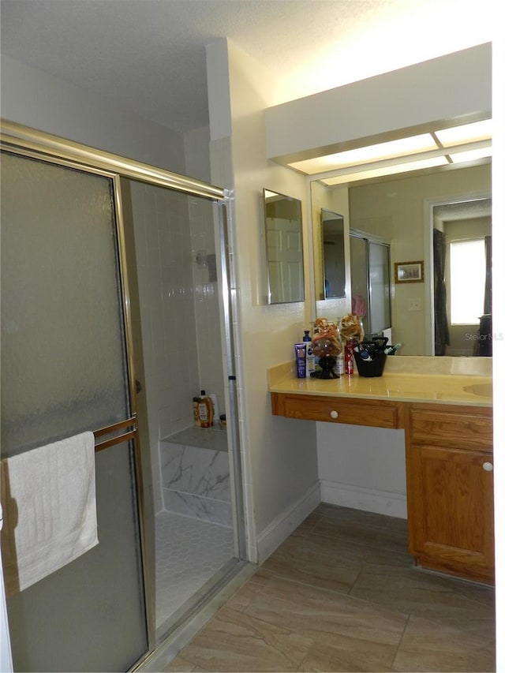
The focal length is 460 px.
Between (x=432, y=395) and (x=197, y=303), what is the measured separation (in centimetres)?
176

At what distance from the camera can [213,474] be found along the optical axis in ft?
8.86

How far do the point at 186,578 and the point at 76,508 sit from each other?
1.06 m

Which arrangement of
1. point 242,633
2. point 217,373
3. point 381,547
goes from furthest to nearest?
1. point 217,373
2. point 381,547
3. point 242,633

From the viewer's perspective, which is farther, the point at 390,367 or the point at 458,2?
the point at 390,367

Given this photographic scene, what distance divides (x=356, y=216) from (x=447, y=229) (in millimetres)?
507

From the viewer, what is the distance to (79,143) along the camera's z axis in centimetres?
134

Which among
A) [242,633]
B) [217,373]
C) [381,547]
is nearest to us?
[242,633]

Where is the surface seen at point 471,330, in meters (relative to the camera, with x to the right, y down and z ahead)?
(1.11, -0.03, 2.31)

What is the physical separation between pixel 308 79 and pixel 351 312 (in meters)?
1.27

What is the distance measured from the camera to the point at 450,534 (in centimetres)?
195

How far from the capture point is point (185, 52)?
6.86ft

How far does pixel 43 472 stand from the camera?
4.15ft

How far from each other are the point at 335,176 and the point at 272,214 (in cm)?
55

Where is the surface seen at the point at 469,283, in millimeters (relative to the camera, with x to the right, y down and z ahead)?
(1103, -268, 2309)

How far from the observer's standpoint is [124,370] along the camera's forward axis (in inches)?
61.5

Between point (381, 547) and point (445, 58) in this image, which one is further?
point (381, 547)

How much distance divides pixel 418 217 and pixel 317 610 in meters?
1.95

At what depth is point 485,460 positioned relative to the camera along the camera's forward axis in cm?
184

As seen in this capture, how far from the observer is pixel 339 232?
8.76ft

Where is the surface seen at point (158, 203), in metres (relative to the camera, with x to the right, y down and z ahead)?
(-0.61, -0.87, 2.97)

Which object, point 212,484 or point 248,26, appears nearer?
point 248,26

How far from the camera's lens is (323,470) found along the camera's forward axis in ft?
9.24
